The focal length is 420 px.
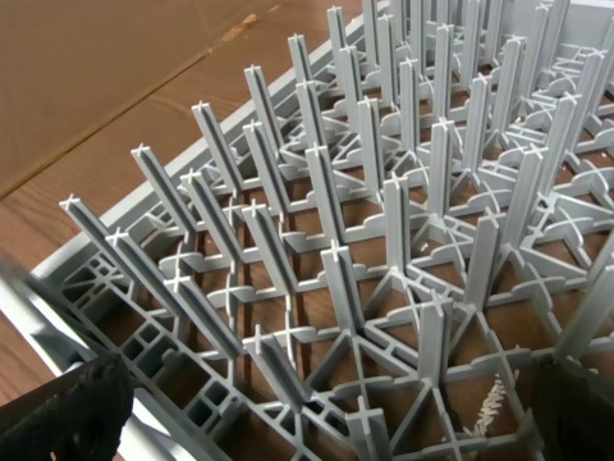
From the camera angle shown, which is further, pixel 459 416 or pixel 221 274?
pixel 221 274

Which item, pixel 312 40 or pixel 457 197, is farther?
pixel 312 40

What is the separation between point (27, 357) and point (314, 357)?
206 mm

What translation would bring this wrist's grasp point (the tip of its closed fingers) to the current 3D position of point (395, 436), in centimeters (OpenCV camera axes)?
(4.0, 6.9, 10.9)

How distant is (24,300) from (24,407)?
12.5 centimetres

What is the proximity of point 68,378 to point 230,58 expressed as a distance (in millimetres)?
520

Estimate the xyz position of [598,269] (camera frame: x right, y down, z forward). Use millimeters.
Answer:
(169, 23, 231)

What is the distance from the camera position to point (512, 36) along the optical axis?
413mm

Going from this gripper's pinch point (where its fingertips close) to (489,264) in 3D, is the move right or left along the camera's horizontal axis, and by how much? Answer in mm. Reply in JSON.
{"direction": "right", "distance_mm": 87}

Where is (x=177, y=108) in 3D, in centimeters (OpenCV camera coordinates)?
(-14.7, -13.9, 48.0)

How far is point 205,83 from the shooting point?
0.503 m

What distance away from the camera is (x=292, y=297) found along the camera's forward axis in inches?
10.59

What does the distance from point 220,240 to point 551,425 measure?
0.228m

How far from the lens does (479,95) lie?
0.870 ft

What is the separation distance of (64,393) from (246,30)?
589 millimetres

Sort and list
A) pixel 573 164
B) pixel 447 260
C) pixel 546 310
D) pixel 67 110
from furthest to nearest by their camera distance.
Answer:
1. pixel 67 110
2. pixel 573 164
3. pixel 447 260
4. pixel 546 310

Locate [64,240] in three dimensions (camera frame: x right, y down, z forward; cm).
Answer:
(-21.1, 0.8, 37.2)

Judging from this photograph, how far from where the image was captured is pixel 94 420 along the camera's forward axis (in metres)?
0.080

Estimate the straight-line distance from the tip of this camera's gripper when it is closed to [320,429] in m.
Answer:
0.141

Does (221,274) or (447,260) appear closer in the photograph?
(447,260)

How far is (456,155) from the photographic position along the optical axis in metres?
0.330

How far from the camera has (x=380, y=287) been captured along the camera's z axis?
260 millimetres

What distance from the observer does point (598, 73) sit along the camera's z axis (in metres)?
0.261

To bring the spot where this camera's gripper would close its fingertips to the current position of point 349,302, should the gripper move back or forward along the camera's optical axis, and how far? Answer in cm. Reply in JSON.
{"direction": "forward", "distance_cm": 12.8}

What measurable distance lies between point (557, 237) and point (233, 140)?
0.897ft

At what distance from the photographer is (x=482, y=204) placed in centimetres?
28.5

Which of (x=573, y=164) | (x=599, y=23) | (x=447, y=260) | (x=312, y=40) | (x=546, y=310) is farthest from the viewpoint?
(x=312, y=40)
